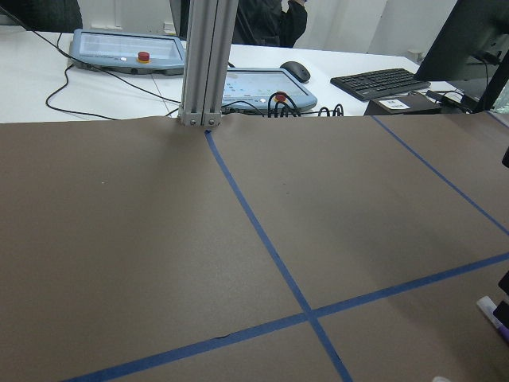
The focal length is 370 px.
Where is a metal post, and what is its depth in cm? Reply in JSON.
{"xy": [211, 16], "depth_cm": 51.5}
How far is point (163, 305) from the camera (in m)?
0.360
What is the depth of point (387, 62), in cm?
153.3
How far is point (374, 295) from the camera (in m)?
0.424
